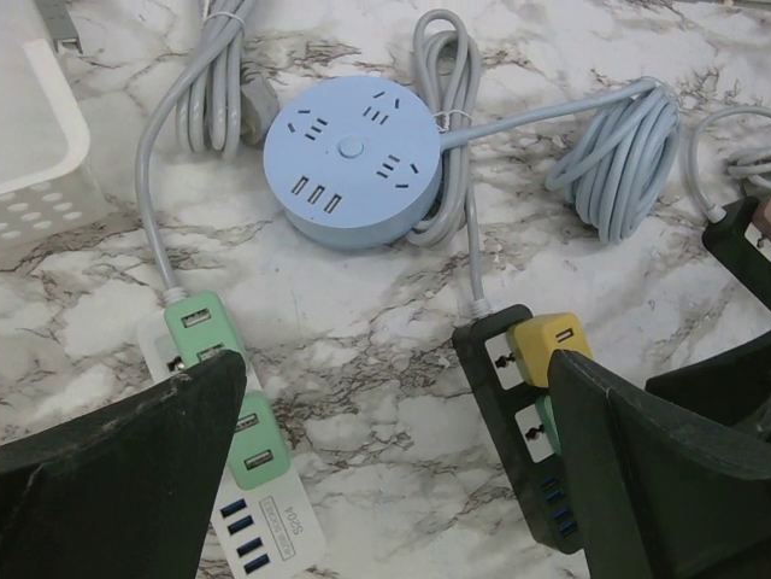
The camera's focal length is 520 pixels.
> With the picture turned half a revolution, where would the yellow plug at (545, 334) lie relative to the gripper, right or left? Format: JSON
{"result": "left"}
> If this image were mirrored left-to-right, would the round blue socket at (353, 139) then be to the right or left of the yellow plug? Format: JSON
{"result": "right"}
